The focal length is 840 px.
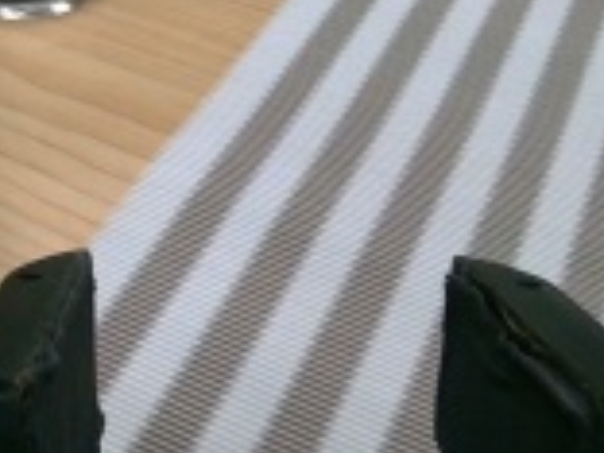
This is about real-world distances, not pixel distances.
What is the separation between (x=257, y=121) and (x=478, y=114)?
6.3 centimetres

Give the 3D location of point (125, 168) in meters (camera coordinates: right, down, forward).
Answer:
(-0.047, -0.015, 0.221)

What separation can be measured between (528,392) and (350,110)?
168 millimetres

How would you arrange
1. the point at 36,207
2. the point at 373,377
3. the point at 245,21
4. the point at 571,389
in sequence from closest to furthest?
the point at 571,389 → the point at 373,377 → the point at 36,207 → the point at 245,21

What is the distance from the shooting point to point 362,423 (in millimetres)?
175

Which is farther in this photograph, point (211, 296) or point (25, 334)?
point (211, 296)

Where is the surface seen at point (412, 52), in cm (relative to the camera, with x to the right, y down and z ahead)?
(3.2, -5.2, 26.6)

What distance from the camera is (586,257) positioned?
0.214 meters

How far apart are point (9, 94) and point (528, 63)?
0.154 m

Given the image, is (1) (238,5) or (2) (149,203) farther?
(1) (238,5)

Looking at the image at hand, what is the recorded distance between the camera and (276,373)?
18.2 cm

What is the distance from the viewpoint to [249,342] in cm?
18.7

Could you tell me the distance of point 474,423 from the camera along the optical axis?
9.6 cm

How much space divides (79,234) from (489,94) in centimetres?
12.6

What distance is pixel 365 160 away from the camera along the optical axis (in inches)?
9.09

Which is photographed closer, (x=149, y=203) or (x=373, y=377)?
(x=373, y=377)

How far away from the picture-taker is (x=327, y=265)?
20.4cm

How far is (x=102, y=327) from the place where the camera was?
0.186m

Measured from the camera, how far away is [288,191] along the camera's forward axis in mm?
220

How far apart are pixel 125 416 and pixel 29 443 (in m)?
0.104

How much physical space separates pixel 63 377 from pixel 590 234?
168 mm

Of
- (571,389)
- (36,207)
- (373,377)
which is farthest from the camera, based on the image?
(36,207)

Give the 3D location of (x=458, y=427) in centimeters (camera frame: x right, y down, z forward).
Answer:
(1.8, 2.4, 9.9)
